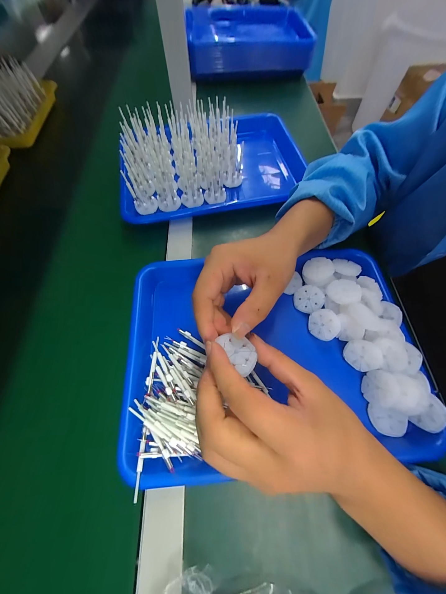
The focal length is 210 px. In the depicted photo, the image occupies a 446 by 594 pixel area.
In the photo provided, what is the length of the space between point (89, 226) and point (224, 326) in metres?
0.63

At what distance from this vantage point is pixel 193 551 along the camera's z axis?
194 millimetres

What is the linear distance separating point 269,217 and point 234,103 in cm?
53.6

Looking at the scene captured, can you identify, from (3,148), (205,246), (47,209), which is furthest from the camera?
(47,209)

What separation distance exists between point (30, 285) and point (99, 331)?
0.23m

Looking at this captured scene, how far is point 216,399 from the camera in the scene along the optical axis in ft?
0.51

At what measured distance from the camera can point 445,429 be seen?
0.21 meters

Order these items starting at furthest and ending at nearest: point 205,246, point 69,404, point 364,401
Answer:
point 69,404, point 205,246, point 364,401

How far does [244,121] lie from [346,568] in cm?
67.0

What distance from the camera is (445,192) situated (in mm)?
222

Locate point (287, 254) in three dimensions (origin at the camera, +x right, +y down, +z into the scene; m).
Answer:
(0.063, -0.041, 0.207)

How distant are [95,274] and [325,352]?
0.71 meters

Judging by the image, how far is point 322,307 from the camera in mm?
281

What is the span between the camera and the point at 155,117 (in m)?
0.39

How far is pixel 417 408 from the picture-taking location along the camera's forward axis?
210mm

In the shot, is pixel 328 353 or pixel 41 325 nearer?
pixel 328 353

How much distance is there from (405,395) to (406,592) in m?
0.14

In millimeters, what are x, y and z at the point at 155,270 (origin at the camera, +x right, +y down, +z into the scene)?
(-93, -36, 294)

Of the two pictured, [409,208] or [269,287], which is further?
[409,208]

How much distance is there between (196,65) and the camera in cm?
52.2

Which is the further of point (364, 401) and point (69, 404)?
point (69, 404)

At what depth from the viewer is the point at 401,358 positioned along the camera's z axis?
9.23 inches

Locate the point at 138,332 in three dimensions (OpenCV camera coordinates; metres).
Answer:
(-0.108, 0.046, 0.275)
